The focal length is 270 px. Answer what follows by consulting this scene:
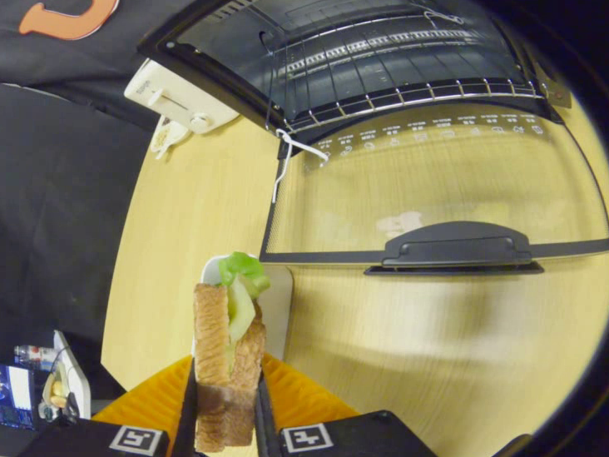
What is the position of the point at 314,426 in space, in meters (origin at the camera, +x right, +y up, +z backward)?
(0.010, -0.069, -0.062)

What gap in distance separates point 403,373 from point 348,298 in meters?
0.072

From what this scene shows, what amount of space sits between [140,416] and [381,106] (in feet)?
0.915

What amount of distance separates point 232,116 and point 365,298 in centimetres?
29.5

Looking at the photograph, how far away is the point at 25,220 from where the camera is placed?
1.503ft

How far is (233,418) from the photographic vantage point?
84mm

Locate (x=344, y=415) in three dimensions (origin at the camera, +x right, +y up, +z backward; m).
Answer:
(0.021, -0.074, -0.072)

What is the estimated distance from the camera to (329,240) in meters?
0.203

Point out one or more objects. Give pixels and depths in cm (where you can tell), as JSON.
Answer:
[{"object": "oven", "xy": [352, 46]}, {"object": "wooden bench", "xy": [435, 362], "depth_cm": 12.8}]

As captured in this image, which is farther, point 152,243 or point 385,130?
point 152,243

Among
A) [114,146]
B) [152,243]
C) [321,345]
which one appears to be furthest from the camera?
[114,146]

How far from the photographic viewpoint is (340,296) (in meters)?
0.180

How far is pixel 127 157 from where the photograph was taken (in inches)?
27.99

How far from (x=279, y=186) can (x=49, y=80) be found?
0.844m

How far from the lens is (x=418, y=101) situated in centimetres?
19.0

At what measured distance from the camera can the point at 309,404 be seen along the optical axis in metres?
0.081

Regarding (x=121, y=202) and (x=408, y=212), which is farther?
(x=121, y=202)

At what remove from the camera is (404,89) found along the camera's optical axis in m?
0.186
